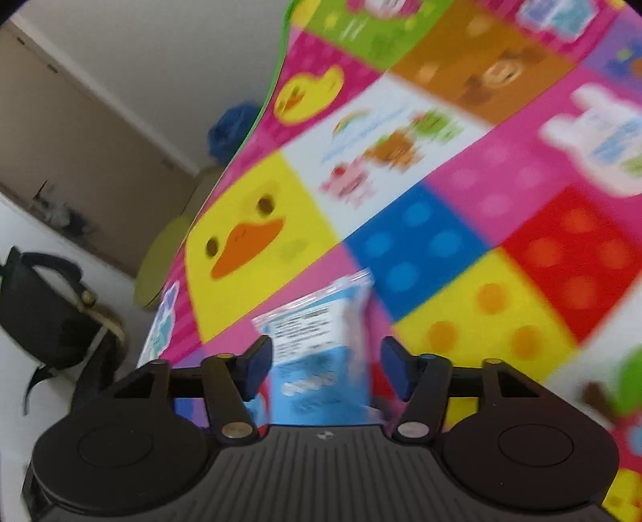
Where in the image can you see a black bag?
(48, 313)

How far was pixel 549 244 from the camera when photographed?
175 millimetres

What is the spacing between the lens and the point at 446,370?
0.275 feet

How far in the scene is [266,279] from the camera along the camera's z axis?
31.4cm

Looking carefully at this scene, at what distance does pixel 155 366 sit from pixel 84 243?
1.77m

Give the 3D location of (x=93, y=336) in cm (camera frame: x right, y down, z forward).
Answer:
(-75.9, 21.7, 73.2)

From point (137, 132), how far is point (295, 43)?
173.5 cm

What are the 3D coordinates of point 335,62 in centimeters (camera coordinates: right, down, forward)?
(1.3, -34.2, 40.9)

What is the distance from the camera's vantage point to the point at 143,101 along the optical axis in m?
1.40

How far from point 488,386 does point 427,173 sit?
237 millimetres

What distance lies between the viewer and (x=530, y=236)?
0.612 ft

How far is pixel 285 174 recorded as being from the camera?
0.37m

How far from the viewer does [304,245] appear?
1.014ft

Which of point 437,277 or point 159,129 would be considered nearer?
point 437,277

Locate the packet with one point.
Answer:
[321,361]

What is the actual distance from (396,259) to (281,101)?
0.39 metres

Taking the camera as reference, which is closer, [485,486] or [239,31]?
[485,486]

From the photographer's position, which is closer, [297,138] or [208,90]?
[297,138]

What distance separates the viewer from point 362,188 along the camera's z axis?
0.994ft
